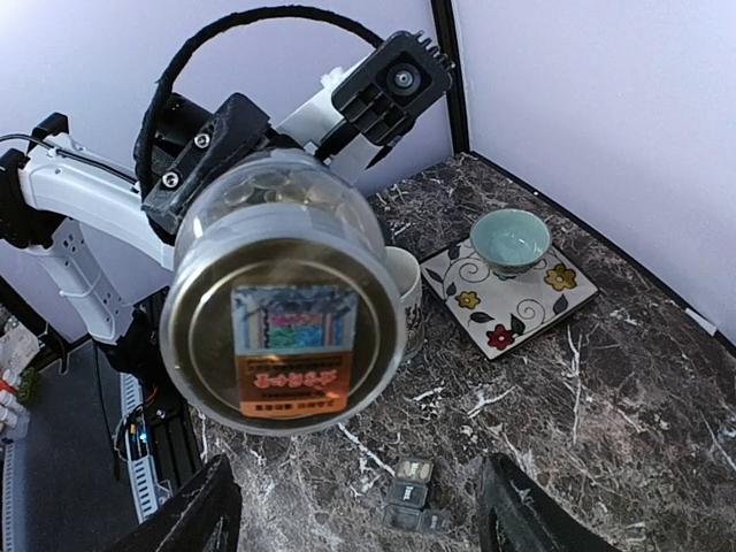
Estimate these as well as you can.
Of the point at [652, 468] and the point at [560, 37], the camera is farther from the point at [560, 37].
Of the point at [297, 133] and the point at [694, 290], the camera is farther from the point at [694, 290].
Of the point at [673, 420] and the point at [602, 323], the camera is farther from the point at [602, 323].
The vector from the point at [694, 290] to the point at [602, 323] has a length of 177 millimetres.
